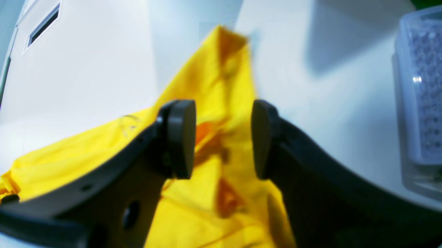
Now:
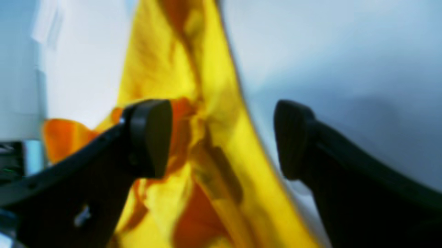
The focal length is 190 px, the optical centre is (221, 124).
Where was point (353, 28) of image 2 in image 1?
[305, 117]
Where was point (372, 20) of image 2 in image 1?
[313, 116]
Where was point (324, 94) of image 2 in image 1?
hidden
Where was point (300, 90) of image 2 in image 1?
hidden
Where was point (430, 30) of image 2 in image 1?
[335, 127]
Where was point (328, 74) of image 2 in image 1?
hidden
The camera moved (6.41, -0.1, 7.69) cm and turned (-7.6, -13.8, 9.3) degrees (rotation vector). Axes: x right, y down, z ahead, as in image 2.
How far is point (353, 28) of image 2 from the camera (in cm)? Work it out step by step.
Match in image 1: (305, 117)
Lens distortion: small
Corrected for the turn = (305, 117) rotated by (7.6, 13.8, -9.3) degrees = (365, 68)
Disparity in y = 68 - 28 = 40 px
Pixels from centre = 68 - 124 = -56 px
Depth = (focal length * move down - pixels from centre * move ahead) / disparity = (190 * (-0.1) - (-56) * 7.69) / 40 = (-19 - (-430.64)) / 40 = 411.64 / 40 = 10.3 cm
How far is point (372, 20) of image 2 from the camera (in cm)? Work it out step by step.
Match in image 1: (313, 116)
Lens distortion: small
Corrected for the turn = (313, 116) rotated by (7.6, 13.8, -9.3) degrees = (376, 65)
Disparity in y = 65 - 20 = 45 px
Pixels from centre = 65 - 124 = -59 px
Depth = (focal length * move down - pixels from centre * move ahead) / disparity = (190 * (-0.1) - (-59) * 7.69) / 45 = (-19 - (-453.71)) / 45 = 434.71 / 45 = 9.7 cm
